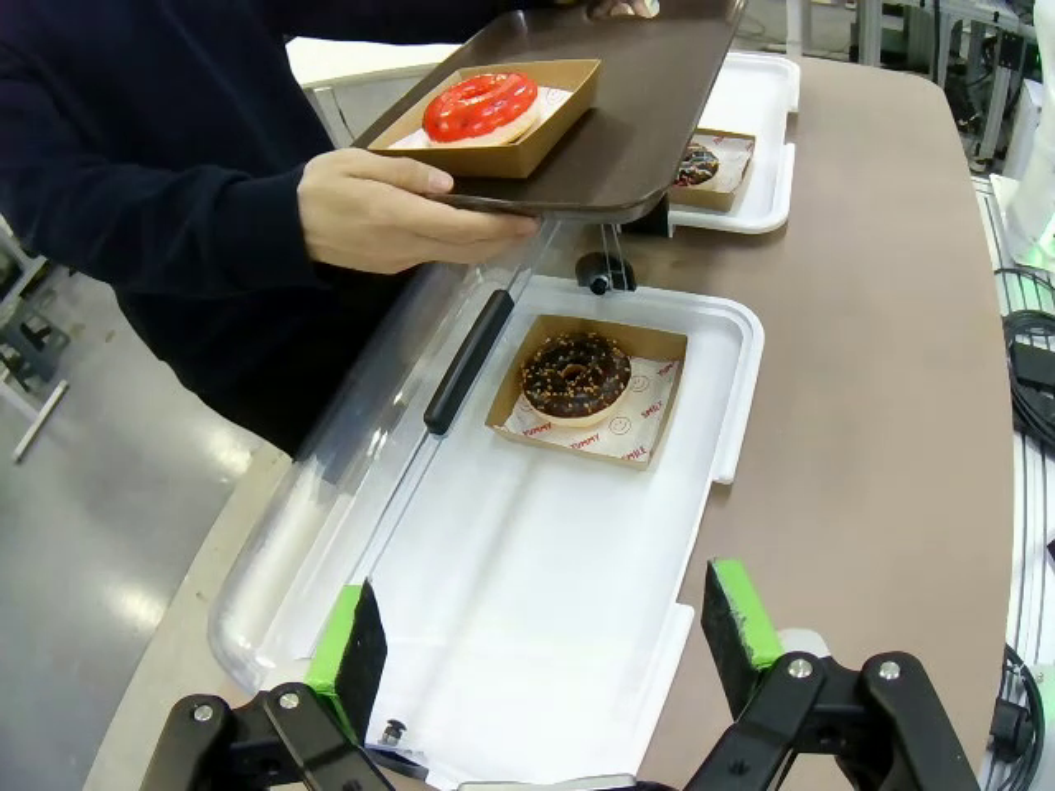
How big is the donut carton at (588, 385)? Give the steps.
Actual size ≈ 14.6 cm
Edges: (510, 368), (674, 405)
Size in the image = √((674 - 510)² + (405 - 368)²) = 168 px
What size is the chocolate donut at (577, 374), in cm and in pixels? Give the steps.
Actual size ≈ 9.0 cm
Edges: (523, 376), (630, 376)
Size in the image = 630 - 523 = 107 px
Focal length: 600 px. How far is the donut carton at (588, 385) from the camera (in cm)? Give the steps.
Depth = focal length · actual size / size in the image = 600 · 14.6 / 168 = 52.1 cm
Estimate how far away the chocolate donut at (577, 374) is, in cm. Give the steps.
Depth = focal length · actual size / size in the image = 600 · 9.0 / 107 = 50.5 cm
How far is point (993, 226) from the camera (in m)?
0.709
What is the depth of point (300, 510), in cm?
31.7
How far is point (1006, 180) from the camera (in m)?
0.739
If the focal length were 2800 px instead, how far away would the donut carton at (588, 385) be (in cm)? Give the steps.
Depth = focal length · actual size / size in the image = 2800 · 14.6 / 168 = 243.3 cm
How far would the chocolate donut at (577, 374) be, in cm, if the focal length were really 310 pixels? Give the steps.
Depth = focal length · actual size / size in the image = 310 · 9.0 / 107 = 26.1 cm
